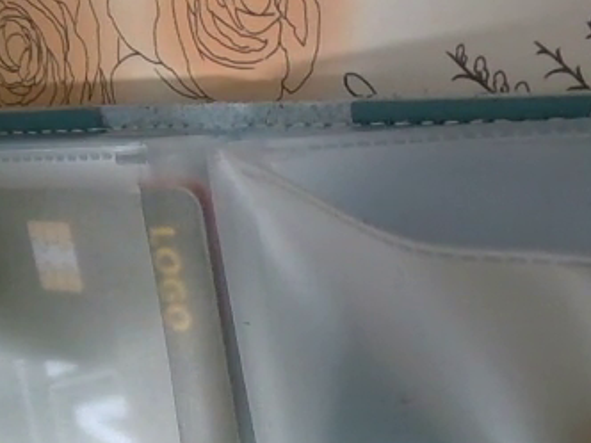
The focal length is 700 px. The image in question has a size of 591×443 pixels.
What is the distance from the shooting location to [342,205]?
0.083 metres

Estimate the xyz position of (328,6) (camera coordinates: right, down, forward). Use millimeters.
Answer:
(4, -27, 89)

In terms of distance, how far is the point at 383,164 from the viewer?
0.262 feet

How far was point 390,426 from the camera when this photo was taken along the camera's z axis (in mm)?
87

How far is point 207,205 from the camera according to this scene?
0.091 metres

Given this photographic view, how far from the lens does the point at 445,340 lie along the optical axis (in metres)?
0.079

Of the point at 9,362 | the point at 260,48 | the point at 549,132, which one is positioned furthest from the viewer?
the point at 9,362

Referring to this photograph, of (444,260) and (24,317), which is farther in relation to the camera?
(24,317)

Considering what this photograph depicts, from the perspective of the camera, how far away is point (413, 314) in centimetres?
8.0

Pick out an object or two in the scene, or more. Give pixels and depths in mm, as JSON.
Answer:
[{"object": "loose sleeve page", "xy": [433, 356], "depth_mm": 80}]

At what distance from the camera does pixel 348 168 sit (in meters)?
0.082

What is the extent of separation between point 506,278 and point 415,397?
0.068ft

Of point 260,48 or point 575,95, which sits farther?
point 260,48

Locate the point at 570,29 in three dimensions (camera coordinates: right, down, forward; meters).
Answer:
(0.031, -0.021, 0.075)

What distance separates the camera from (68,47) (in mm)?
113

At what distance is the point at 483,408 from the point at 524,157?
0.030 meters

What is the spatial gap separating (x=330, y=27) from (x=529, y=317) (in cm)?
4.4
